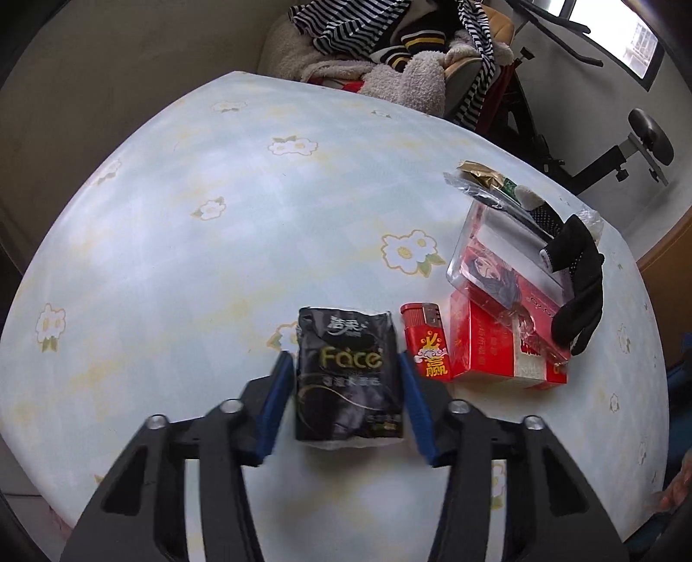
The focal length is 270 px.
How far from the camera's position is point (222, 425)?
0.209 feet

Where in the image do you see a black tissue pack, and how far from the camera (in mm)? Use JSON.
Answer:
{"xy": [348, 381], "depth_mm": 105}

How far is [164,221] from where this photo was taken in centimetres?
15.5

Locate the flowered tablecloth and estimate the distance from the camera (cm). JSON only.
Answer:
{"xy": [194, 260], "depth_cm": 14.5}

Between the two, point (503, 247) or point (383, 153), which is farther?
point (383, 153)

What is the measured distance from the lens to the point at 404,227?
185mm

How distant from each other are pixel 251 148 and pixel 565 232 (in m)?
0.26

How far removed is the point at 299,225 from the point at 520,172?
1.073 feet

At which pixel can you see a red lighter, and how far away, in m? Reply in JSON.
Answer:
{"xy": [426, 346], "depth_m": 0.132}

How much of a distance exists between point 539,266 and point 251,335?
20.1 centimetres

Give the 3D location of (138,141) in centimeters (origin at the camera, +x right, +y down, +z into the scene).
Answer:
(-22.9, -16.2, 19.5)

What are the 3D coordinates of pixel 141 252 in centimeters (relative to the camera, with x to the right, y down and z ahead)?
(-13.7, -2.3, 14.0)

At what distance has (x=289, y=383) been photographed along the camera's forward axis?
4.18 inches

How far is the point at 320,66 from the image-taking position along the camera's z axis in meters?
0.47

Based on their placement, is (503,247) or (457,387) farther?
(503,247)

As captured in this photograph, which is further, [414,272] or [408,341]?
[414,272]

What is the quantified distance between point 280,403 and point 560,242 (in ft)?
0.62

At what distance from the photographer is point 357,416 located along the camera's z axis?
0.321 ft

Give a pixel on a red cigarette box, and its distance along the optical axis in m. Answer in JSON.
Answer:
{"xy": [497, 350], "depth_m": 0.123}

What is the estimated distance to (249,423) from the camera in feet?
0.23

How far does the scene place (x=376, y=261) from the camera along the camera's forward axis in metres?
0.17

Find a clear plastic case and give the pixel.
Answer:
(497,264)
